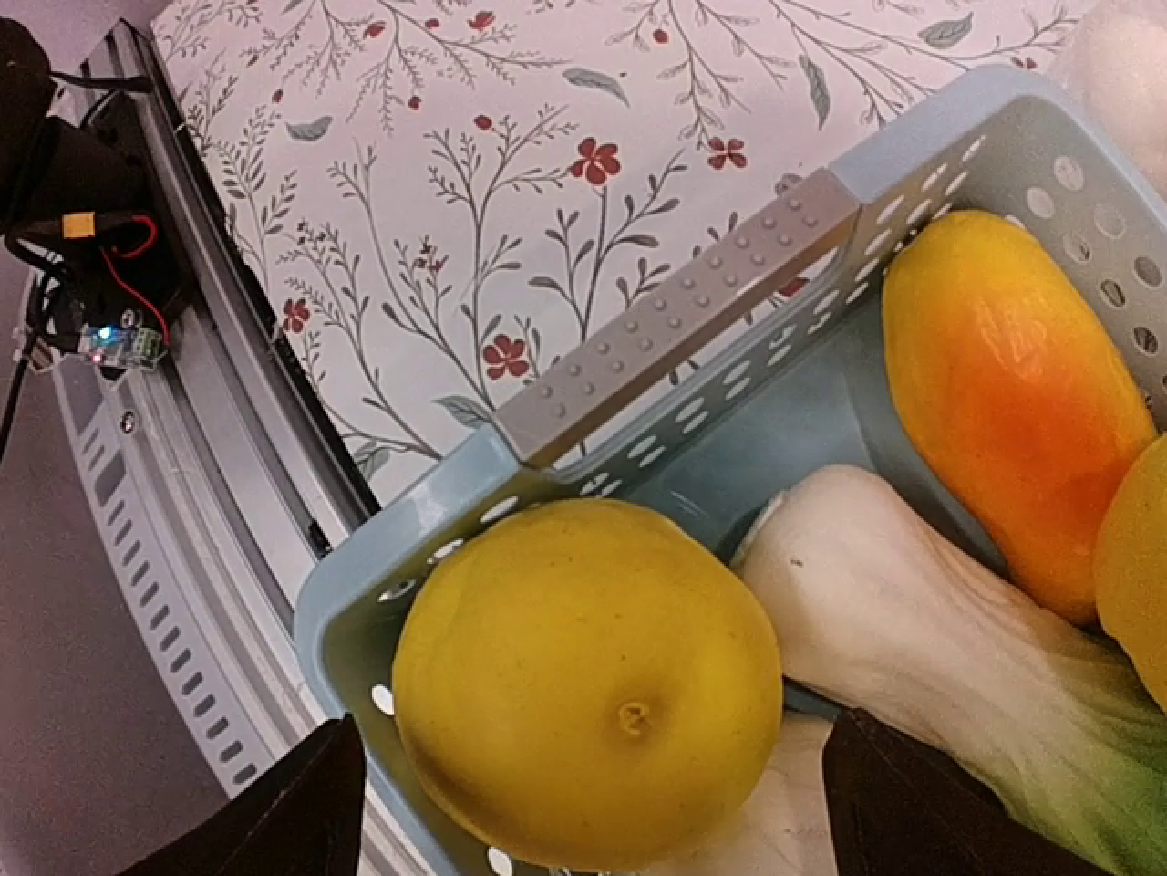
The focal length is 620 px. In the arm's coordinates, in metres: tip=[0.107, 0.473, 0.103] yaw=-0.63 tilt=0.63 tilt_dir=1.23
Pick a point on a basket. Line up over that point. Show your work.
Basket: pixel (675, 320)
Going straight down, the gripper lands at: (594, 752)
Error right in the picture: about 0.015 m
Error up in the picture: about 0.073 m
Picture right, in the arm's axes = (cos(yaw), sin(yaw)) = (cos(-0.63), sin(-0.63)) = (0.808, -0.589)
Picture up, in the arm's axes = (-sin(yaw), cos(yaw)) = (0.589, 0.808)
Move = error right * picture right + error up * picture up = 0.015 * (0.808, -0.589) + 0.073 * (0.589, 0.808) = (0.055, 0.050) m
New position = tip + move = (0.107, 0.473) + (0.055, 0.050) = (0.162, 0.523) m
Distance to move = sqrt(0.055^2 + 0.050^2) = 0.074 m
Lined up before the move (within 0.02 m)? 0.074 >= 0.02, so no
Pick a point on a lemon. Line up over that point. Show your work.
Lemon: pixel (588, 683)
Going straight down, the gripper lands at: (594, 752)
Error right in the picture: about 0.001 m
Error up in the picture: about 0.014 m
Picture right, in the arm's axes = (cos(yaw), sin(yaw)) = (cos(-0.63), sin(-0.63)) = (0.808, -0.589)
Picture up, in the arm's axes = (-sin(yaw), cos(yaw)) = (0.589, 0.808)
Move = error right * picture right + error up * picture up = 0.001 * (0.808, -0.589) + 0.014 * (0.589, 0.808) = (0.009, 0.011) m
New position = tip + move = (0.107, 0.473) + (0.009, 0.011) = (0.116, 0.484) m
Distance to move = sqrt(0.009^2 + 0.011^2) = 0.014 m
Lined up before the move (within 0.02 m)? 0.014 < 0.02, so yes
